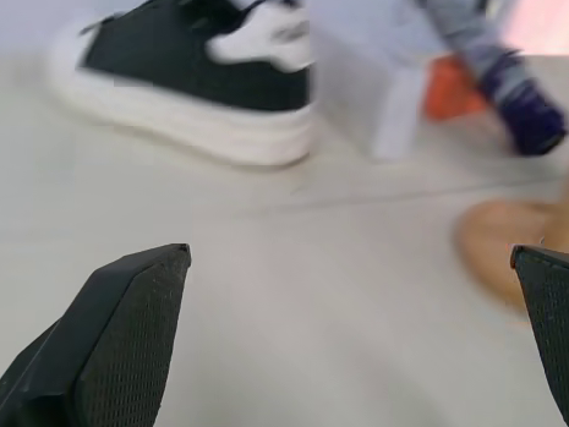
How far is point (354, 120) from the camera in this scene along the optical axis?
414mm

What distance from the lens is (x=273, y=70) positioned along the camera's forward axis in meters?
0.335

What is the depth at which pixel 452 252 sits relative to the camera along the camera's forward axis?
0.987 feet

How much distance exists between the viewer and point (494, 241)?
11.62 inches

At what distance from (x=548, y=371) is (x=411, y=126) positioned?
325 millimetres

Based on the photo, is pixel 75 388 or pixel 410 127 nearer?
pixel 75 388

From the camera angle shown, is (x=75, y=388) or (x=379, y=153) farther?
(x=379, y=153)

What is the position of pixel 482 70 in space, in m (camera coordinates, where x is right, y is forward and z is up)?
(0.187, 0.447, 0.135)

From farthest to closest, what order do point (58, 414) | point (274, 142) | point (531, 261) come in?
1. point (274, 142)
2. point (531, 261)
3. point (58, 414)

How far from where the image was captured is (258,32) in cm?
33.0

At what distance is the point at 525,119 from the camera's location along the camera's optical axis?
41.1cm

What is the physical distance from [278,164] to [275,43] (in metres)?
0.084

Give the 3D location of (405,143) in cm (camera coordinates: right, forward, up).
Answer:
(10.0, 39.5, 5.8)

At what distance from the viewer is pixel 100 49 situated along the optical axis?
0.373 m

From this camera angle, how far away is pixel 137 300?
0.076 metres

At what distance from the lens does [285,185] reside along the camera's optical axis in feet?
1.141

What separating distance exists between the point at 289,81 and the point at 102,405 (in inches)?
11.87

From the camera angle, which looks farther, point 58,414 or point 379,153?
point 379,153

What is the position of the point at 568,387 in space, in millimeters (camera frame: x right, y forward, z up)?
(49, 79, -30)

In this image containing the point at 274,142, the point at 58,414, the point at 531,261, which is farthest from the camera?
the point at 274,142

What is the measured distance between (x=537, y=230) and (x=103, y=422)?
0.298 meters

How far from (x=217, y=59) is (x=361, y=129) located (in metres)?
0.135
